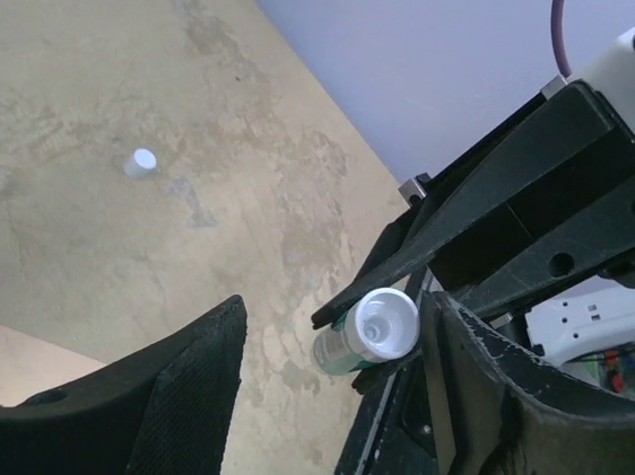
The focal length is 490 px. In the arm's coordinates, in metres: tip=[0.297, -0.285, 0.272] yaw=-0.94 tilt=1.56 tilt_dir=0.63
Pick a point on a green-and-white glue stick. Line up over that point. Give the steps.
Green-and-white glue stick: at (372, 330)
Going straight down, the gripper lands at: (340, 299)
Offset right in the image ≈ 0.010 m
Offset up in the image ≈ -0.008 m
Image right, in the arm's axes = (cos(yaw), sin(yaw)) = (cos(-0.94), sin(-0.94)) = (0.590, -0.808)
Image up, in the arm's axes = (-sin(yaw), cos(yaw)) = (0.808, 0.590)
Move = offset right × image right + offset up × image up = 0.010 × (0.590, -0.808) + (-0.008) × (0.808, 0.590) = (-0.001, -0.013) m
New position = tip + move = (0.297, -0.285) + (-0.001, -0.013) = (0.296, -0.298) m
Distance to move = √((-0.001)² + (-0.013)²) = 0.013 m
Lined up to begin with (within 0.02 m)? 0.013 < 0.02, so yes
